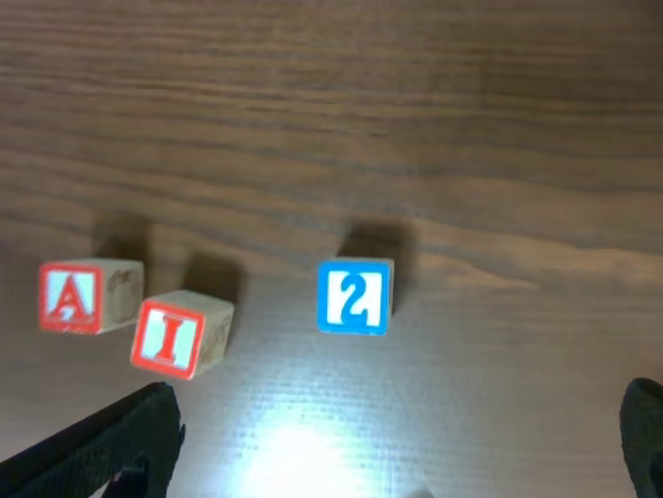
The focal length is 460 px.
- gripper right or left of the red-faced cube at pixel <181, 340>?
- Right
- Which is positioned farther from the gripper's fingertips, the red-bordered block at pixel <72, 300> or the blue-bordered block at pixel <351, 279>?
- The red-bordered block
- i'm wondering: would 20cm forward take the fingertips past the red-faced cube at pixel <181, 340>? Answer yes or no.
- Yes
